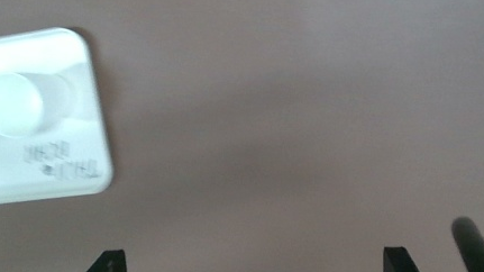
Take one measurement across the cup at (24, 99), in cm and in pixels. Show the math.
True span ≈ 7.6 cm
Edge pixels: (24, 73), (24, 136)
Span in pixels = 136 − 73 = 63 px
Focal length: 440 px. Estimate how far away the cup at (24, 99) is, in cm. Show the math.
Distance from the camera = focal length × true span ÷ span in pixels = 440 × 7.6 ÷ 63 = 53.1 cm
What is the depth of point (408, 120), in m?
0.524
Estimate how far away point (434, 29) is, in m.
0.506
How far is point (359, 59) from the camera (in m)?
0.521
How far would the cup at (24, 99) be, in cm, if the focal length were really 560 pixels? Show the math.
Distance from the camera = focal length × true span ÷ span in pixels = 560 × 7.6 ÷ 63 = 67.6 cm
